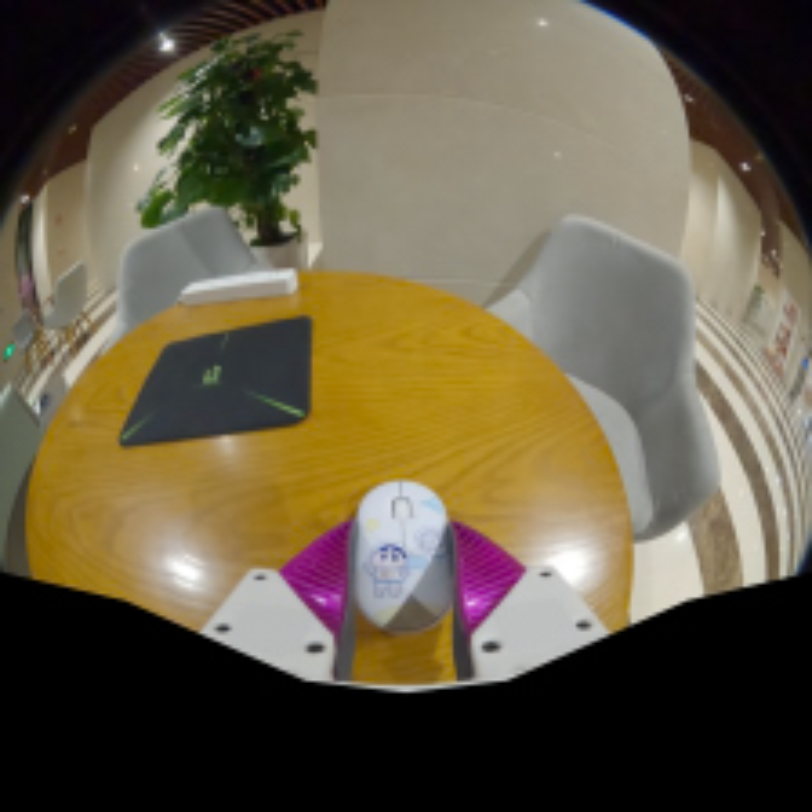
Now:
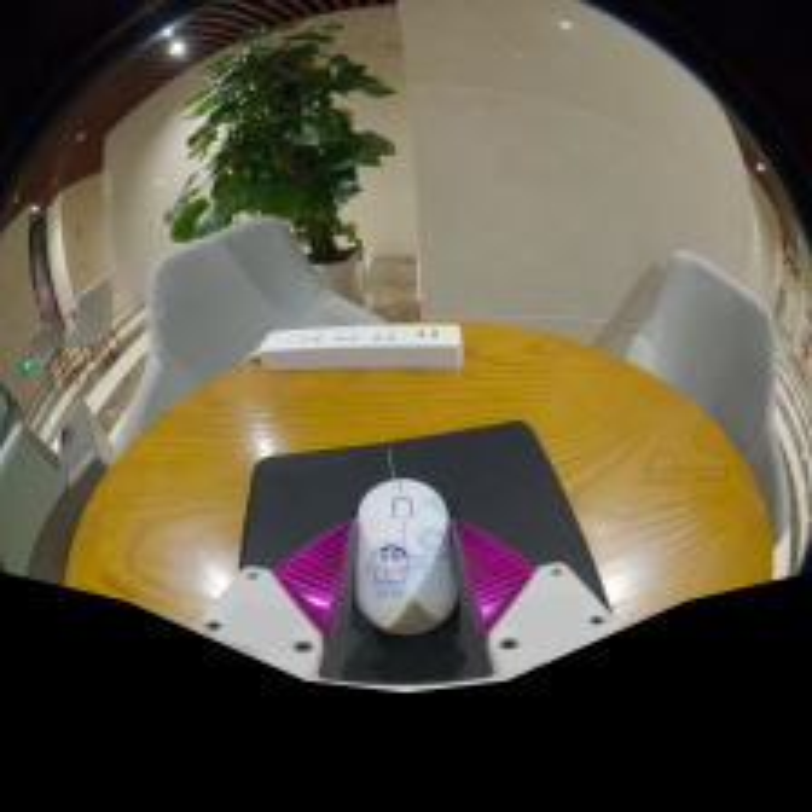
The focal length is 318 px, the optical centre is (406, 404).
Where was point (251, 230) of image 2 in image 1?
[201, 218]
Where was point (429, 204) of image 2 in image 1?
[328, 192]
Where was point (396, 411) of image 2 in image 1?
[243, 318]
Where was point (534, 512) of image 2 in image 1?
[287, 356]
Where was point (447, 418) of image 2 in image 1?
[267, 319]
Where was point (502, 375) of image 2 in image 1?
[315, 297]
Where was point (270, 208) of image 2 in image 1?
[220, 199]
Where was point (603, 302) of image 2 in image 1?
[491, 267]
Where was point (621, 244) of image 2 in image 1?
[507, 214]
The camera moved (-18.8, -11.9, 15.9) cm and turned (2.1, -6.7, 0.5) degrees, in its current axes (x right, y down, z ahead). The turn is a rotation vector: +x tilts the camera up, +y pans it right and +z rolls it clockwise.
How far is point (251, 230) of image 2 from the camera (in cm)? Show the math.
Match in image 1: (201, 218)
Lens distortion: too large to triangulate
Depth ≈ 76.0 cm
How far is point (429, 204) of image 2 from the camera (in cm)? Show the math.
Match in image 1: (328, 192)
Lens distortion: too large to triangulate
Depth ≈ 61.3 cm
